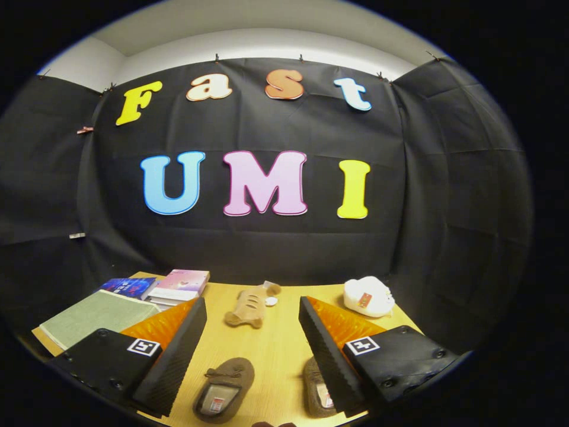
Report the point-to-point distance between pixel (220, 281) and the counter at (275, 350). roughly 546mm
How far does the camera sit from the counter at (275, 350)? roughly 375mm
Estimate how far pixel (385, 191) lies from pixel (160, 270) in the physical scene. roughly 1263mm
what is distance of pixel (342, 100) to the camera roughly 821mm
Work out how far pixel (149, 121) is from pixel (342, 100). roughly 1000mm
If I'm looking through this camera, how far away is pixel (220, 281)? roughly 836mm
